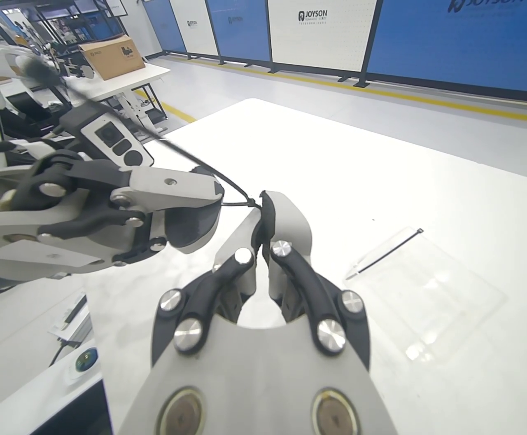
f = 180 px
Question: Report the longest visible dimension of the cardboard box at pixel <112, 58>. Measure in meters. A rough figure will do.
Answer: 0.30

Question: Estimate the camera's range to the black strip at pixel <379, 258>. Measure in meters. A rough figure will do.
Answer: 0.23

